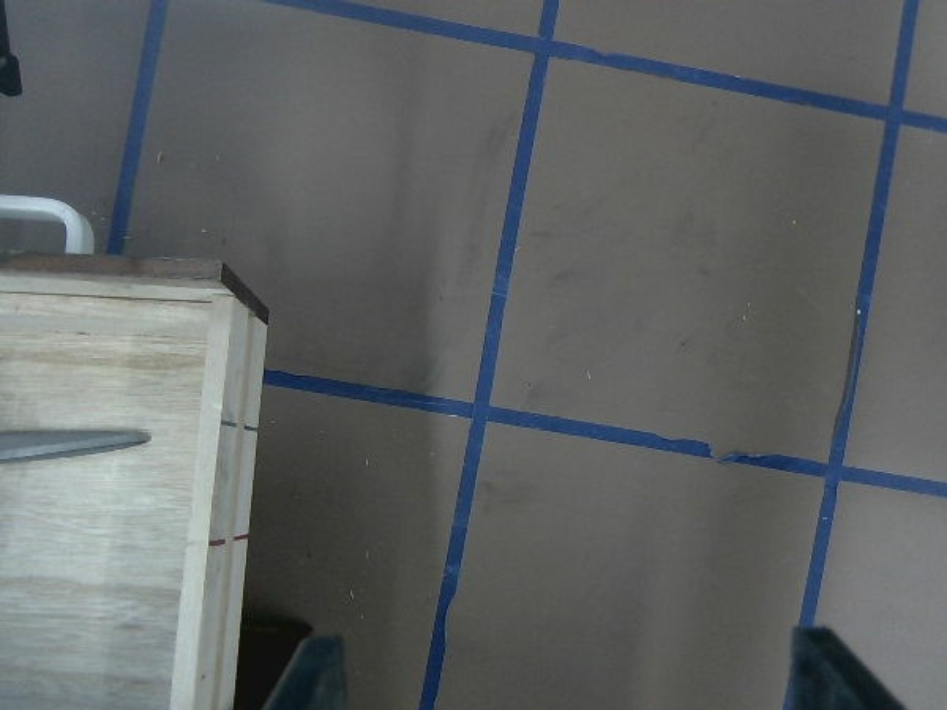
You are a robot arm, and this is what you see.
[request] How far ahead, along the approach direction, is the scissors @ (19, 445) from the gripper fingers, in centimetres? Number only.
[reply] 18.9
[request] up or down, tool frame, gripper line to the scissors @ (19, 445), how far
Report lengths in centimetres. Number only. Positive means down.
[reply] -0.7
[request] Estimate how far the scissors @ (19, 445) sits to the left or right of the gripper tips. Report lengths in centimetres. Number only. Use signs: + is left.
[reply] 24.8
